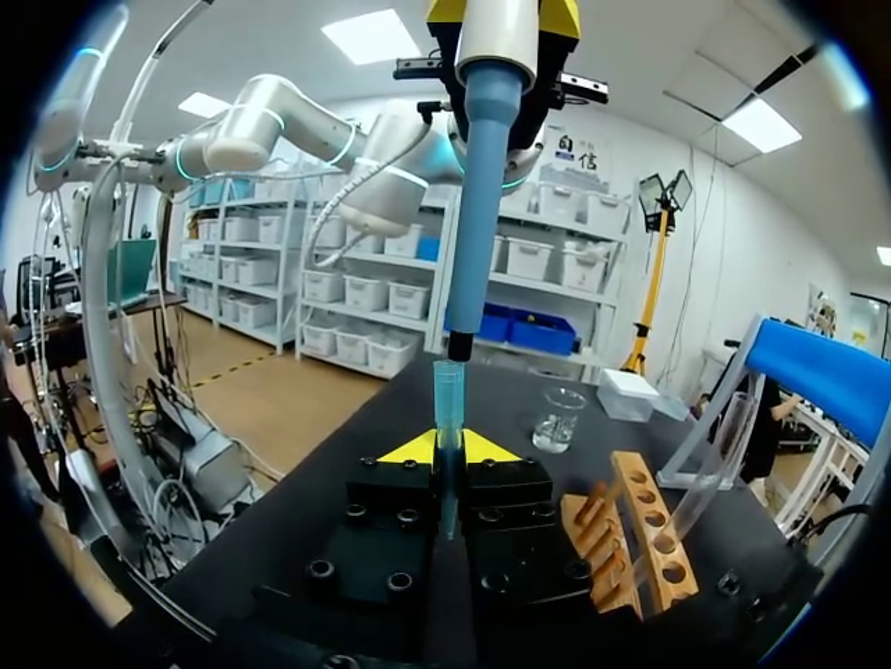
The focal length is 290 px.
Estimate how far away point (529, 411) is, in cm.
50.9
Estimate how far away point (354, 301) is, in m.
2.087
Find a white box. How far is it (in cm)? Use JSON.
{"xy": [526, 258], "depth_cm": 176.6}
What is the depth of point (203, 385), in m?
1.490
